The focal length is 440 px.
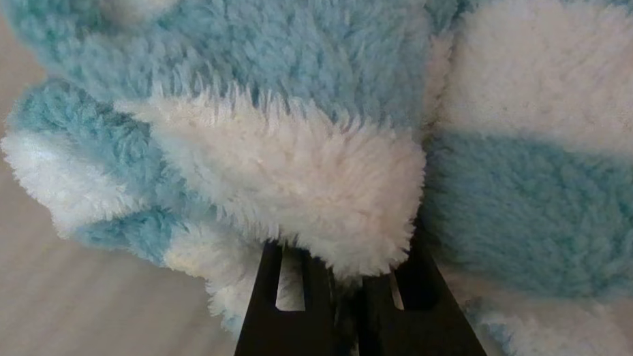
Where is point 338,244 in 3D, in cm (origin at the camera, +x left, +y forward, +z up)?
(-0.5, 9.4, -1.4)

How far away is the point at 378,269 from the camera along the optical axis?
0.10 m

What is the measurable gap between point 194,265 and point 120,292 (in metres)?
0.03

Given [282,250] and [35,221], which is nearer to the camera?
[282,250]

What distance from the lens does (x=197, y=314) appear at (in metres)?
0.13

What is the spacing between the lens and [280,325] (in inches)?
3.07

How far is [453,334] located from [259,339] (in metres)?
0.03

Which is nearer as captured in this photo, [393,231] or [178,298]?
[393,231]

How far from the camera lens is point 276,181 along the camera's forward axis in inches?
3.66

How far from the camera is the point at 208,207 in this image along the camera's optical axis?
0.11 m

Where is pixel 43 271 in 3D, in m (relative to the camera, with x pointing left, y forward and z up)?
(0.082, 0.126, -0.028)

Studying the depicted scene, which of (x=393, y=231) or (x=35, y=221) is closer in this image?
(x=393, y=231)

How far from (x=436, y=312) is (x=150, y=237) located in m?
0.08

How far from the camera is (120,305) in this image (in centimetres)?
12.8

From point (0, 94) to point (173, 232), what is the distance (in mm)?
92

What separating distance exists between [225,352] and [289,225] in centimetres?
5.6

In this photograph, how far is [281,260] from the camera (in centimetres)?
10.3

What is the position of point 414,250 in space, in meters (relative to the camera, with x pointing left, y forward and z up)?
(-0.022, 0.098, -0.016)

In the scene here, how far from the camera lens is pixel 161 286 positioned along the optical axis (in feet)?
0.44

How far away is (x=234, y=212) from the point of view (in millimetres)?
105

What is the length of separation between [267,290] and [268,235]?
19 millimetres
